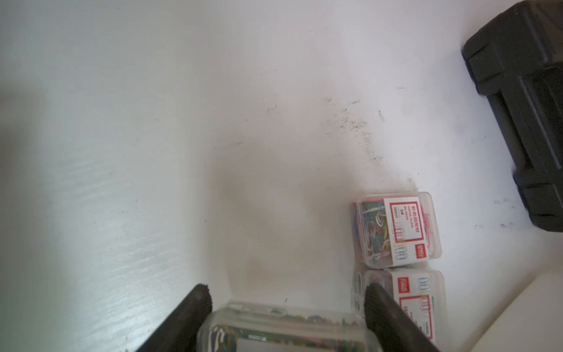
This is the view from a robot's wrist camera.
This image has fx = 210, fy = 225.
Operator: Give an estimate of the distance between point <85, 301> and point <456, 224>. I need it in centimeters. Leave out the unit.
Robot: 30.1
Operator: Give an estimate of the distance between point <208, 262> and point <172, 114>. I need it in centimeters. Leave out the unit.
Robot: 10.1
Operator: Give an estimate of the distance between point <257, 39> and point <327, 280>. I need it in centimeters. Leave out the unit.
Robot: 19.7
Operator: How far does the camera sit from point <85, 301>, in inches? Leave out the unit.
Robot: 4.9
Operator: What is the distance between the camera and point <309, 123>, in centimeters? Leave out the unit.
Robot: 18.6
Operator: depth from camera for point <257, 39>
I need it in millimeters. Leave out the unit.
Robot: 187
